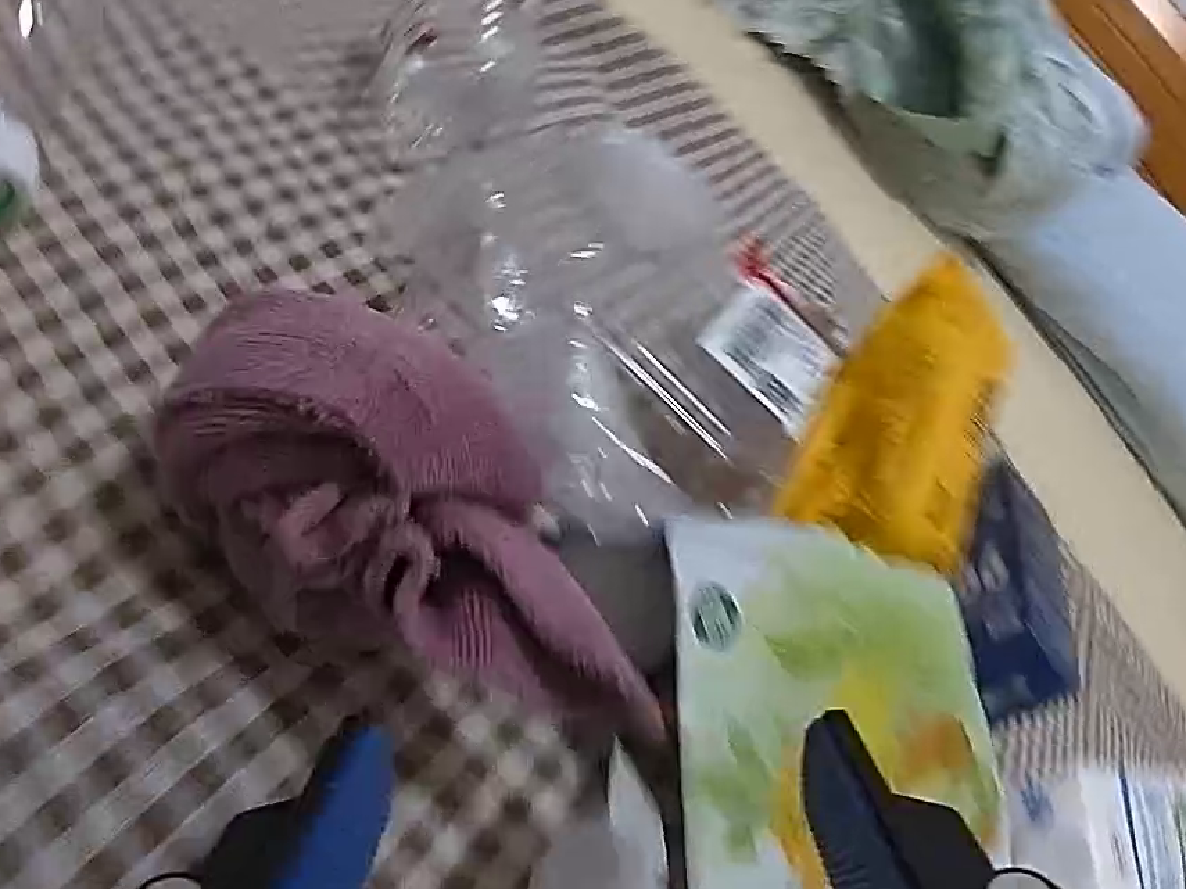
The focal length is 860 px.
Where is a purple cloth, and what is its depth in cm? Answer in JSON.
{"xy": [383, 481], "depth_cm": 14.9}
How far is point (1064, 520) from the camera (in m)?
0.62
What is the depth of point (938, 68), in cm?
78.1
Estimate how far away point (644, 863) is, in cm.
15.6
